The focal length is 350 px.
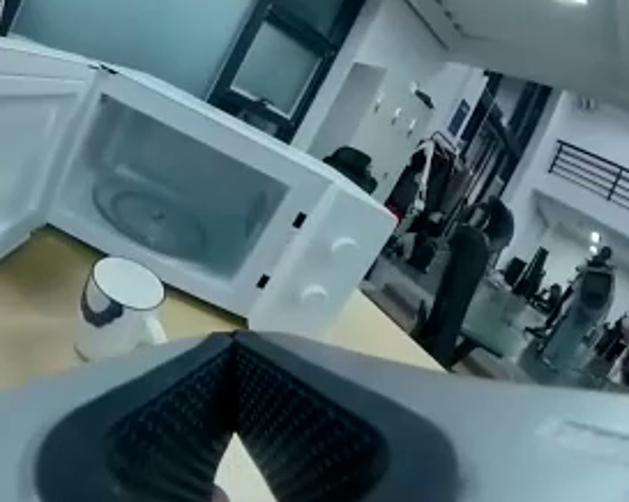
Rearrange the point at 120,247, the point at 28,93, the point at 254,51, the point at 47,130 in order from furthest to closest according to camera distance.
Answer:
the point at 254,51 > the point at 120,247 > the point at 47,130 > the point at 28,93

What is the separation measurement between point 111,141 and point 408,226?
12.501 feet

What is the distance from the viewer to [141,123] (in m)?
0.588

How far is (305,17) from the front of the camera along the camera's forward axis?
2.650 meters

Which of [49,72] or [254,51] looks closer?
[49,72]

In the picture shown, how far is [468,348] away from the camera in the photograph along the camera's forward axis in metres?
1.609

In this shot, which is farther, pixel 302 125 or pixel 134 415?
pixel 302 125

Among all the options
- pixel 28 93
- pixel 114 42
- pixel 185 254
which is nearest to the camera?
pixel 28 93

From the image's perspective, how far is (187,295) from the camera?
0.497 meters

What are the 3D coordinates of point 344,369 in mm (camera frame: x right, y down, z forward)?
(8, 30, 91)

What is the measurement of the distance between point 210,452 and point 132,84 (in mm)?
407

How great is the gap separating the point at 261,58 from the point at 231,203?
2.439 m

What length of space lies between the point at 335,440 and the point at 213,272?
46.0cm

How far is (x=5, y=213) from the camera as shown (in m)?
0.276

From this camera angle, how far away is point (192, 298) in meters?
0.499

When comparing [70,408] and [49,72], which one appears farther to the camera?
[49,72]

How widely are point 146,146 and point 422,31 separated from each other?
347.9cm

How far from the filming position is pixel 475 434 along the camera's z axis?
0.214 feet

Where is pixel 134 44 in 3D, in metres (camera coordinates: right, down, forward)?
(-1.241, -1.462, 1.953)

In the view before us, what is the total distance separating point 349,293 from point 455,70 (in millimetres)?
4106

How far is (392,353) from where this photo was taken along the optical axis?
73.3cm

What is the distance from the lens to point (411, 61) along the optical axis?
319.1 centimetres

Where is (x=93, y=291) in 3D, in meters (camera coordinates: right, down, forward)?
(-0.192, 0.044, 0.273)
